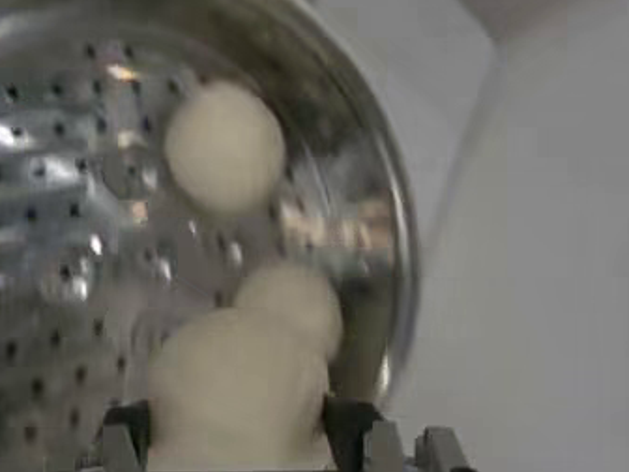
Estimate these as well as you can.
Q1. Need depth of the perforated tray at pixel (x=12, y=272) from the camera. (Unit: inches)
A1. 12.3 inches

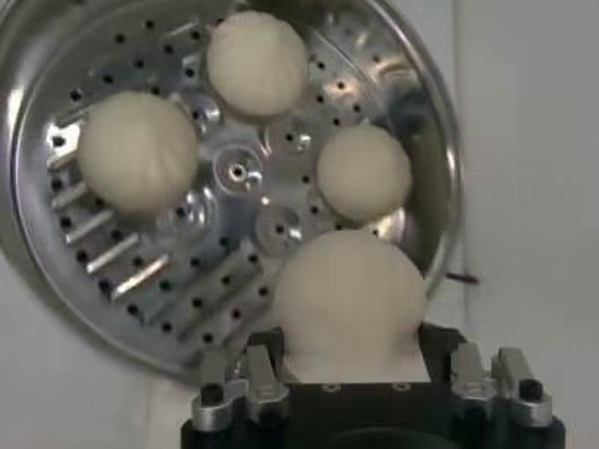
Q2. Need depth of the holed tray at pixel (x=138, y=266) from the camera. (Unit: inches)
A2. 12.9 inches

